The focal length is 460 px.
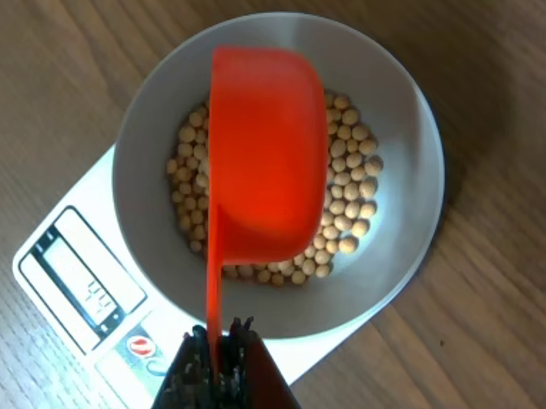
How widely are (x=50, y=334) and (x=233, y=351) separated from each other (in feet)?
0.750

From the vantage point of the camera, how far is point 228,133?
103 millimetres

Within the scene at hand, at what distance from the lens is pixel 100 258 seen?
0.788 feet

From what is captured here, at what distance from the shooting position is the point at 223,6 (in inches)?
10.12

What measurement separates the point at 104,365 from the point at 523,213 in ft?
0.749

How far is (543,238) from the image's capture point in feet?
0.786

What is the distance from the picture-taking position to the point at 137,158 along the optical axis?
18.6cm

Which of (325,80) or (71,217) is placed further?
(71,217)

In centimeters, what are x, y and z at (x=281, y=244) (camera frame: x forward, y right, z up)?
(10.6, 0.2, -0.9)

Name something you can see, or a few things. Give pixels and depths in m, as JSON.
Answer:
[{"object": "scoop", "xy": [264, 151], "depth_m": 0.104}, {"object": "bowl", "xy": [412, 166], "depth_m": 0.179}]

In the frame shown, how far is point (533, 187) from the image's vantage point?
0.240m

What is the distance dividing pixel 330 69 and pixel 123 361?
7.13 inches

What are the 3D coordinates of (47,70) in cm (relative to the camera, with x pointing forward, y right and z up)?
(26.7, -13.8, 8.3)

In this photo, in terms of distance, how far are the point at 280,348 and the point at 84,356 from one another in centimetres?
11.1

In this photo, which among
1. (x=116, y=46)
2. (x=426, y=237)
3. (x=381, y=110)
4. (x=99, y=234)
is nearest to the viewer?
(x=426, y=237)

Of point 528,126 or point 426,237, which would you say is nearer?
point 426,237

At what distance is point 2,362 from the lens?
0.879ft

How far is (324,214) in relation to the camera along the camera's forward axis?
20.3cm
